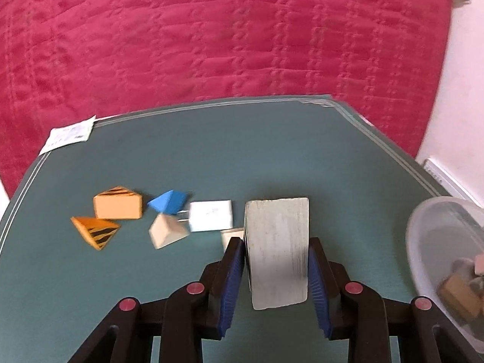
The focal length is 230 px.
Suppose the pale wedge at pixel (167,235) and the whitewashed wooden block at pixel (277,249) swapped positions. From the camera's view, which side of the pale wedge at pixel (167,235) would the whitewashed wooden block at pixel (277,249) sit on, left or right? left
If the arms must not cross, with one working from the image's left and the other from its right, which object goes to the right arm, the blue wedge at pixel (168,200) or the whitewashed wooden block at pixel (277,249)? the whitewashed wooden block
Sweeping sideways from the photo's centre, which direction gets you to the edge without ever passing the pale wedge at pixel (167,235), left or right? right
